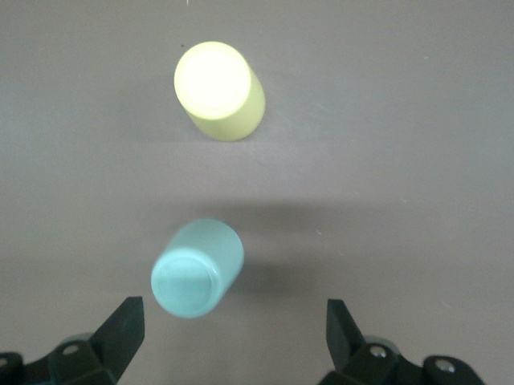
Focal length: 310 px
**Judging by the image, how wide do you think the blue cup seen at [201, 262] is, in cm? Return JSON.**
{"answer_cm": 5.4}

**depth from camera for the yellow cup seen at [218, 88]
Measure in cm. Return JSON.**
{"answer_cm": 22.1}

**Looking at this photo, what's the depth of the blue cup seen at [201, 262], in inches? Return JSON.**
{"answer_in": 8.5}

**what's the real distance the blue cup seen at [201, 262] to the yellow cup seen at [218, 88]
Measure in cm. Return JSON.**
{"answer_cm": 12.4}

